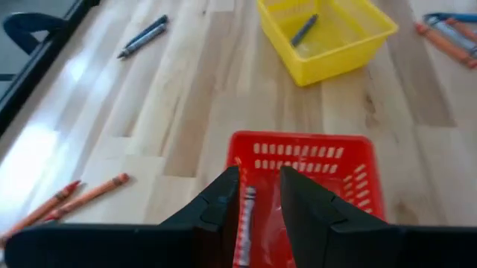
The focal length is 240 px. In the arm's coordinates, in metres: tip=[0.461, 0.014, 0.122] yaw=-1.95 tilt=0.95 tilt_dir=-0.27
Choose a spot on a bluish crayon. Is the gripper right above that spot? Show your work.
Bluish crayon: pixel (304, 30)
Going straight down, the gripper lands at: (273, 236)
Gap right in the image ≈ 0.065 m
Gap up in the image ≈ 0.265 m
Image right, in the arm's axes = (cos(yaw), sin(yaw)) = (cos(-1.95), sin(-1.95)) = (-0.370, -0.929)
Image up, in the arm's axes = (-sin(yaw), cos(yaw)) = (0.929, -0.370)
Move = gap right × image right + gap up × image up = 0.065 × (-0.370, -0.929) + 0.265 × (0.929, -0.370) = (0.222, -0.158) m
Target = tip + move = (0.461, 0.014) + (0.222, -0.158) = (0.683, -0.144) m
Distance to move = √(0.222² + (-0.158)²) = 0.272 m
Lined up (within 0.02 m)? 0.272 ≥ 0.02, so no
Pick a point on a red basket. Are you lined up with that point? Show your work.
Red basket: pixel (313, 160)
Going straight down, the gripper lands at: (273, 236)
Gap right in the image ≈ 0.042 m
Gap up in the image ≈ 0.058 m
Image right, in the arm's axes = (cos(yaw), sin(yaw)) = (cos(-1.95), sin(-1.95)) = (-0.370, -0.929)
Image up, in the arm's axes = (-sin(yaw), cos(yaw)) = (0.929, -0.370)
Move = gap right × image right + gap up × image up = 0.042 × (-0.370, -0.929) + 0.058 × (0.929, -0.370) = (0.038, -0.060) m
Target = tip + move = (0.461, 0.014) + (0.038, -0.060) = (0.499, -0.046) m
Distance to move = √(0.038² + (-0.060)²) = 0.071 m
Lined up (within 0.02 m)? 0.071 ≥ 0.02, so no
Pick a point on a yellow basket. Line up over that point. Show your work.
Yellow basket: pixel (350, 53)
Going straight down, the gripper lands at: (273, 236)
Gap right in the image ≈ 0.097 m
Gap up in the image ≈ 0.170 m
Image right, in the arm's axes = (cos(yaw), sin(yaw)) = (cos(-1.95), sin(-1.95)) = (-0.370, -0.929)
Image up, in the arm's axes = (-sin(yaw), cos(yaw)) = (0.929, -0.370)
Move = gap right × image right + gap up × image up = 0.097 × (-0.370, -0.929) + 0.170 × (0.929, -0.370) = (0.122, -0.153) m
Target = tip + move = (0.461, 0.014) + (0.122, -0.153) = (0.583, -0.139) m
Distance to move = √(0.122² + (-0.153)²) = 0.196 m
Already lined up (within 0.02 m)? 0.196 ≥ 0.02, so no
